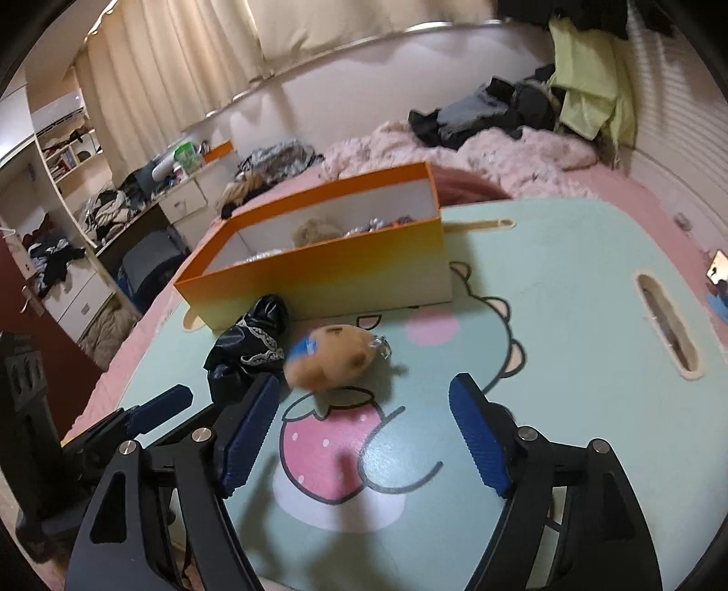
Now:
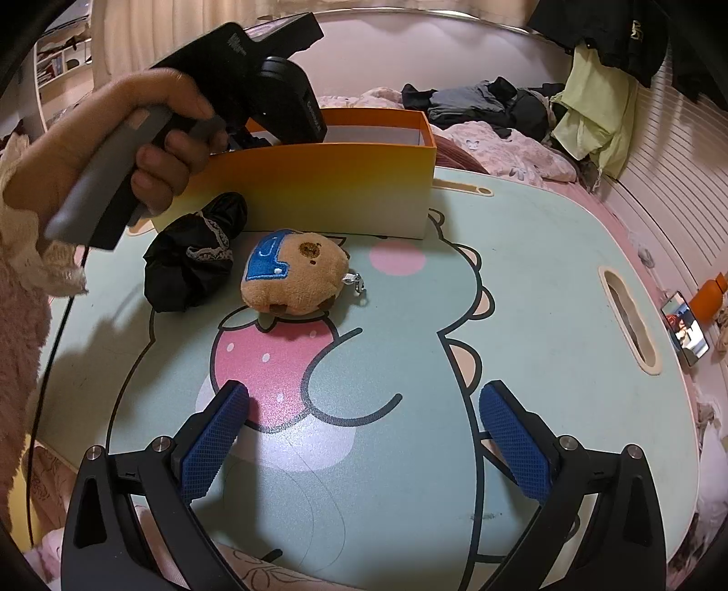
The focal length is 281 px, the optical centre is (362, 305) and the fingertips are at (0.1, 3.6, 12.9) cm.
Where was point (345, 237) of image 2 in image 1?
[381, 315]
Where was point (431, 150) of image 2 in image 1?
[437, 221]
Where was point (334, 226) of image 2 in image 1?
[369, 306]
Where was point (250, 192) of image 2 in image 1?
[284, 291]
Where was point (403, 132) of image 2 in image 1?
[414, 188]
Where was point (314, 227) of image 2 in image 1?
[351, 309]
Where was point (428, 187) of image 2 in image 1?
[445, 257]
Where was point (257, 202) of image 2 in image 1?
[293, 297]
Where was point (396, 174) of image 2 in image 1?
[411, 253]
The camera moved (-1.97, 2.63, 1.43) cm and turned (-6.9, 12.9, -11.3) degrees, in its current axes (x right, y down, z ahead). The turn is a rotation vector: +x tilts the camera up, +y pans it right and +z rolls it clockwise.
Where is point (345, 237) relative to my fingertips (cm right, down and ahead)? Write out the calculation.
Match in image 1: (381, 315)
Lens distortion: small
With the camera's turn undone = (381, 315) rotated by (6.9, -12.9, 11.3) degrees = (319, 278)
Parallax in y = 278 - 237 = 41 px
Pixels from centre = 278 - 305 = -27 px
Depth = (focal length × move down - pixels from centre × move ahead) / parallax = (281 × 2.63 - (-27) × 1.43) / 41 = (739.03 - (-38.61)) / 41 = 777.64 / 41 = 19.0 cm
Right of the camera = (x - centre x) × depth / focal length = (345 - 362) × 19.0 / 281 = -1.1 cm
Down from the camera = (y - centre y) × depth / focal length = (237 - 305) × 19.0 / 281 = -4.6 cm
From the fingertips = (right, down, depth) - fingertips = (-1.1, -4.6, 19.0) - (0.1, 3.6, 12.9) = (-1.2, -8.2, 6.1) cm
Would closing now pinch that exact spot? no
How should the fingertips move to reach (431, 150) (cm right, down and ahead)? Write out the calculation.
Match in image 1: (437, 221)
Lens distortion: too large to triangulate
Estimated depth ≈ 13.7 cm
Right of the camera ≈ 3.9 cm
Down from the camera ≈ -8.7 cm
From the fingertips = (right, down, depth) - fingertips = (3.9, -8.7, 13.7) - (0.1, 3.6, 12.9) = (3.8, -12.3, 0.8) cm
Would closing now pinch that exact spot? no
